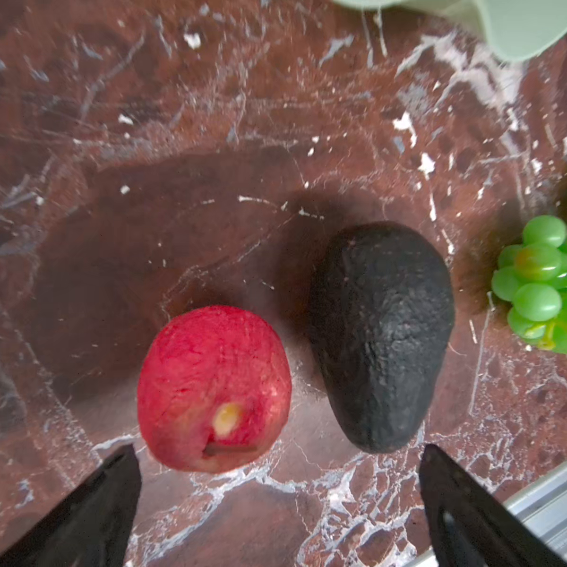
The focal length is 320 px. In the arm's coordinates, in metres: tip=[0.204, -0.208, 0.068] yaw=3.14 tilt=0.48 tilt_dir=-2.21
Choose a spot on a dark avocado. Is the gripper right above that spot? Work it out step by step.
Dark avocado: pixel (382, 294)
Going straight down, the gripper lands at: (260, 434)
Error right in the picture ~ 0.042 m
Error up in the picture ~ 0.045 m
Picture right, in the arm's axes = (cos(yaw), sin(yaw)) = (cos(3.14), sin(3.14)) = (-1.000, 0.002)
Picture up, in the arm's axes = (-sin(yaw), cos(yaw)) = (-0.002, -1.000)
Move = error right * picture right + error up * picture up = 0.042 * (-1.000, 0.002) + 0.045 * (-0.002, -1.000) = (-0.042, -0.045) m
Goal = tip + move = (0.204, -0.208) + (-0.042, -0.045) = (0.162, -0.253) m
Length of the move = sqrt((-0.042)**2 + (-0.045)**2) = 0.062 m
Lined up (within 0.02 m)? 0.062 >= 0.02, so no
